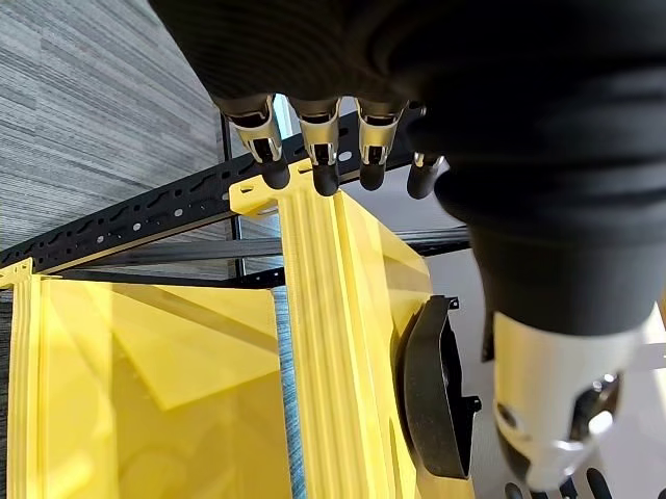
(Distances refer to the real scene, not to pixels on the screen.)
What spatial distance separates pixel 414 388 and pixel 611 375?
23.3cm

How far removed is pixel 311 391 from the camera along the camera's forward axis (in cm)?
22.2

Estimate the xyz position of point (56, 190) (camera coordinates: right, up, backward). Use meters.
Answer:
(-0.527, 0.147, -0.609)

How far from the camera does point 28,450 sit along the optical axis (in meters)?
0.342

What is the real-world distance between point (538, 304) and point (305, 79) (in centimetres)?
7.0

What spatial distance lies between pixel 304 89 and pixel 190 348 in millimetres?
548

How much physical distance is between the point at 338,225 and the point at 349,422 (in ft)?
0.456

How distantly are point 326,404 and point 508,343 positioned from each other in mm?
171

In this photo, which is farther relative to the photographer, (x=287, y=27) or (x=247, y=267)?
(x=247, y=267)

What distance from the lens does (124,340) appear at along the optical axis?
45.5 cm

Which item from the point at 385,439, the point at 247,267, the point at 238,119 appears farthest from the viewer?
the point at 247,267

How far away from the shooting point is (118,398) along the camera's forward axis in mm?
430

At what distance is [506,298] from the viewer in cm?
6.5

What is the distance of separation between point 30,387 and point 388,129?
0.467m

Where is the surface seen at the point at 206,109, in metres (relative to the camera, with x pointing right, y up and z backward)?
(-0.417, 0.505, -1.030)

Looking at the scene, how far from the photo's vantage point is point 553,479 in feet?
0.272

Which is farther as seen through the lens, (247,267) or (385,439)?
(247,267)

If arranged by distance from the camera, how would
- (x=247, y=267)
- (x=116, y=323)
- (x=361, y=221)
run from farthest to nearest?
1. (x=247, y=267)
2. (x=116, y=323)
3. (x=361, y=221)

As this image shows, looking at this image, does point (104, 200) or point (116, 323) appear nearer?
point (116, 323)

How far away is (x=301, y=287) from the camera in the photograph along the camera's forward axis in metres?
0.237

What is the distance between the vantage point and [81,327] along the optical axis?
41.4cm

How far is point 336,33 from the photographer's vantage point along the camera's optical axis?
6.1 cm

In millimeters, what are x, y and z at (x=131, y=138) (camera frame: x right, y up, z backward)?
(-489, 309, -771)
